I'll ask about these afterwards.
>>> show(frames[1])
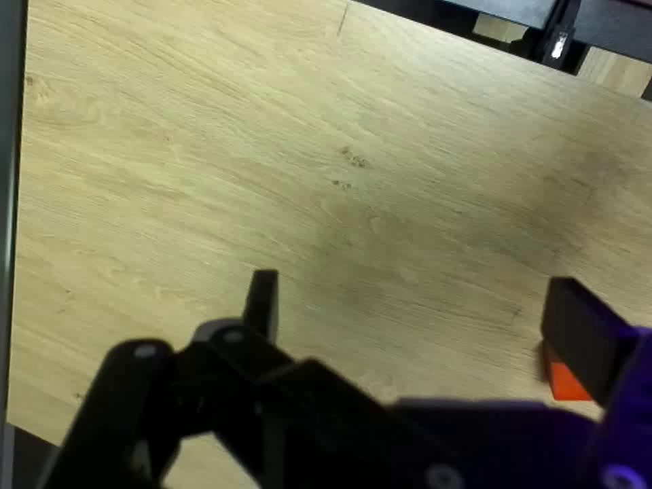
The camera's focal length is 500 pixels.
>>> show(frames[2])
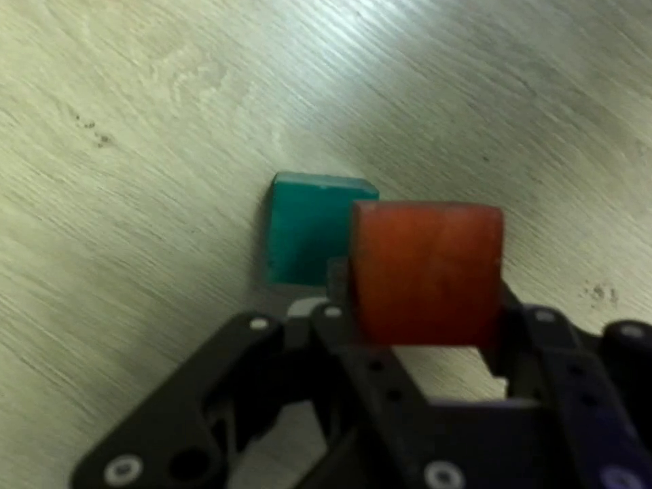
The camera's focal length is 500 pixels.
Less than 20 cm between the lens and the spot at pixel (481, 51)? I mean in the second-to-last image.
No
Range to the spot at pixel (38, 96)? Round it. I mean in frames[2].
Approximately 26 cm
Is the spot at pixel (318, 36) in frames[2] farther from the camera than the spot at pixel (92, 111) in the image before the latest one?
No
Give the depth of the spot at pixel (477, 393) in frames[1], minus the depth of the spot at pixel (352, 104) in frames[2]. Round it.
22 cm
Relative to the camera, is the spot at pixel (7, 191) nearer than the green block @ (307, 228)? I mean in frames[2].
No
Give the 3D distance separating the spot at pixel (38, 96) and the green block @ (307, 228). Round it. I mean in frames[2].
Approximately 17 cm
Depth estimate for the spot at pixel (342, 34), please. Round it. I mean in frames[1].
Approximately 41 cm
